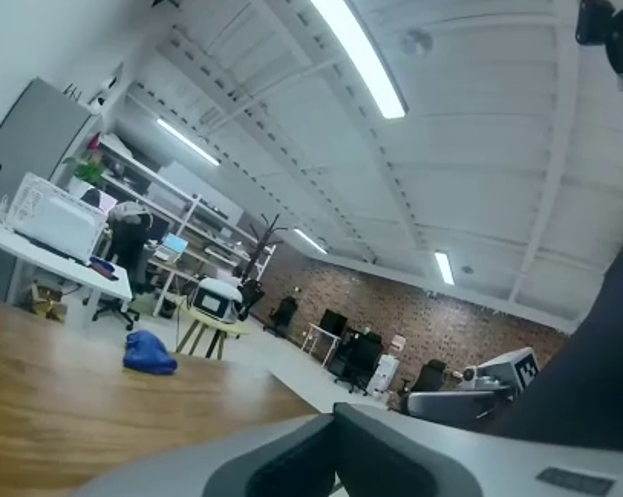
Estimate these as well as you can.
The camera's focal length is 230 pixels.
more remote of the point at column 374, row 210 and the point at column 316, row 399 = point at column 374, row 210
the point at column 208, row 104 depth value (meters) = 3.09
the point at column 190, row 369 depth (from camera) (meters) = 0.59
nearer the camera, the point at column 144, row 271 or the point at column 288, row 127 = point at column 144, row 271
3D distance between the point at column 190, row 369 and the point at column 389, row 210 (meters) = 3.49
distance camera to the point at column 389, row 210 (meters) = 3.55
